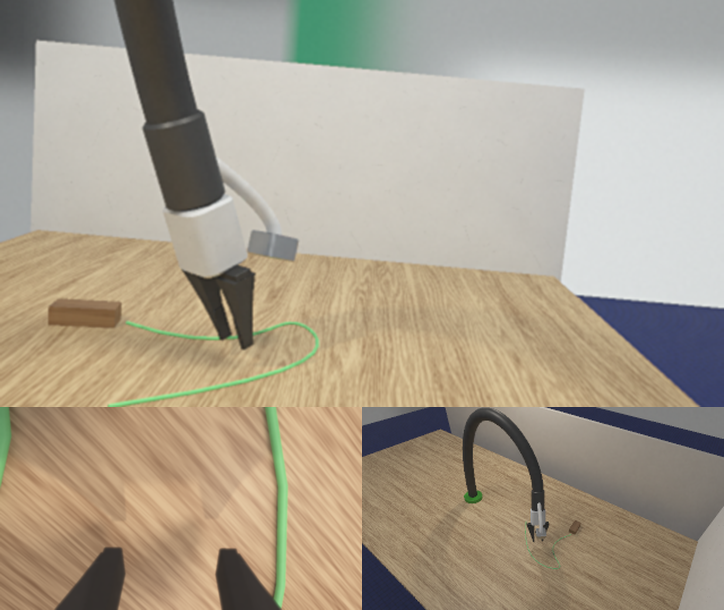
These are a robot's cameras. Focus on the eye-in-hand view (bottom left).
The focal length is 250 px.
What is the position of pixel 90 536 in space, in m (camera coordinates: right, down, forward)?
(-0.035, 0.011, 0.096)

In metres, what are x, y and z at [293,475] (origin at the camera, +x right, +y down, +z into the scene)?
(0.043, -0.013, 0.096)

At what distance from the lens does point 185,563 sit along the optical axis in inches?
3.99

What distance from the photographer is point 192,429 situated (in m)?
0.090

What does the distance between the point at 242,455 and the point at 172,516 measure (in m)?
0.035

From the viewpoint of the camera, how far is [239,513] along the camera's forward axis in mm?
98

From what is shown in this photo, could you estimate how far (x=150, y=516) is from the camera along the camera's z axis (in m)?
0.096

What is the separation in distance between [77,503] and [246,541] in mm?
67

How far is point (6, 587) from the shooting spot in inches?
3.87

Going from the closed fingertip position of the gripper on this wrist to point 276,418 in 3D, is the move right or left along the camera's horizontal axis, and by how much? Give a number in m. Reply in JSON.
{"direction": "right", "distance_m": 0.037}

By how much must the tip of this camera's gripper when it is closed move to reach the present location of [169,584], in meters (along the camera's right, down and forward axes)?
(-0.001, 0.015, 0.023)

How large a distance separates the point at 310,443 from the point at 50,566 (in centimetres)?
11.0

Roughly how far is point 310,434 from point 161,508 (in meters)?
0.062

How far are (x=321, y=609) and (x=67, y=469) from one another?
0.121 metres

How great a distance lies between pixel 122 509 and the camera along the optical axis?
95mm

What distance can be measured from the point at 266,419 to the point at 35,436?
3.23 inches

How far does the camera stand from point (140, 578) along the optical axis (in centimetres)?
10.1

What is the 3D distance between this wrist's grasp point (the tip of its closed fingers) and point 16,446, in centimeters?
6.7

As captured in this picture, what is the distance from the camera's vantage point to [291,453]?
0.309 feet

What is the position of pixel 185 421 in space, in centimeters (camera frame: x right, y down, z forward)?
(0.2, -3.1, 8.9)

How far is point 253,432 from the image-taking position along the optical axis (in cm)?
9.1
